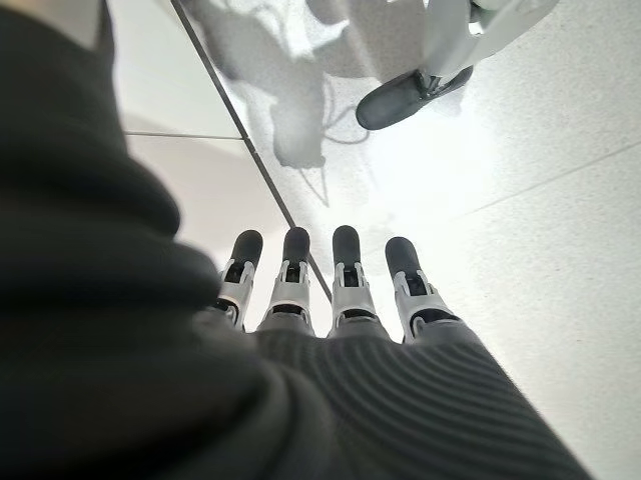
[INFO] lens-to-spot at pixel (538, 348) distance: 53 cm.
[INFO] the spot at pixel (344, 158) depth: 53 cm.
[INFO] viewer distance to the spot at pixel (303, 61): 50 cm.
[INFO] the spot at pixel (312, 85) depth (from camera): 51 cm.
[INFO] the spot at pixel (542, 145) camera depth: 45 cm.
